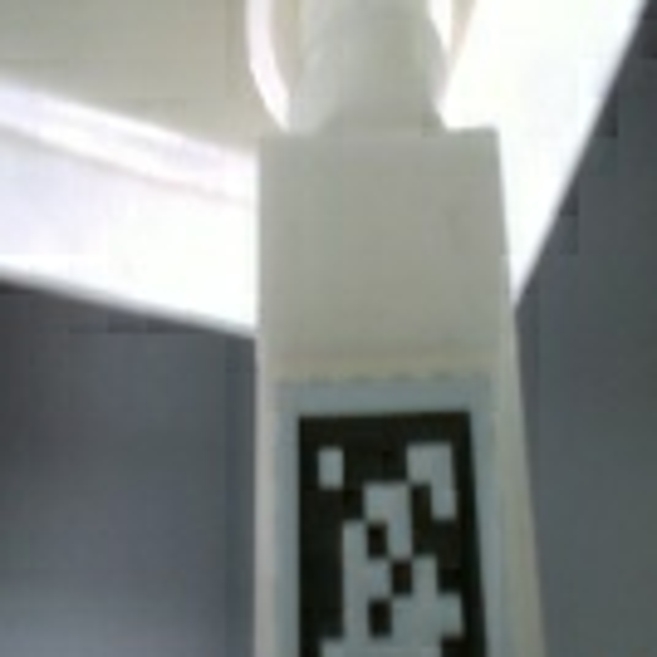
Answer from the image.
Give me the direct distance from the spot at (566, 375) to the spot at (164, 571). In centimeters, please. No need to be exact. 14 centimeters.
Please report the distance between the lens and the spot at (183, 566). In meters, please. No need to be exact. 0.26 meters.
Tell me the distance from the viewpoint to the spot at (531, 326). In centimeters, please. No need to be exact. 21 centimeters.
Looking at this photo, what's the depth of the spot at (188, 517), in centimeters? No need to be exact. 25 centimeters.
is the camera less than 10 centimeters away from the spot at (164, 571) No.
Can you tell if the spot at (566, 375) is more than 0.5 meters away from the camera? No.
